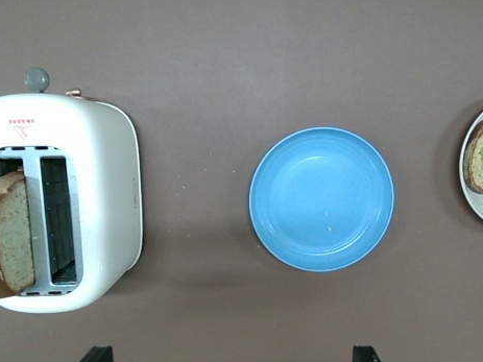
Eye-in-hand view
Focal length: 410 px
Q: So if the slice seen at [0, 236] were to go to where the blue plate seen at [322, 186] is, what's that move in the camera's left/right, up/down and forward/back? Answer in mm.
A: Right by 312mm, up by 51mm and forward by 217mm.
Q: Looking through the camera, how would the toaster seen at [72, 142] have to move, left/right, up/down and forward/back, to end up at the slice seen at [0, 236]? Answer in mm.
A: Left by 43mm, down by 87mm and back by 42mm.
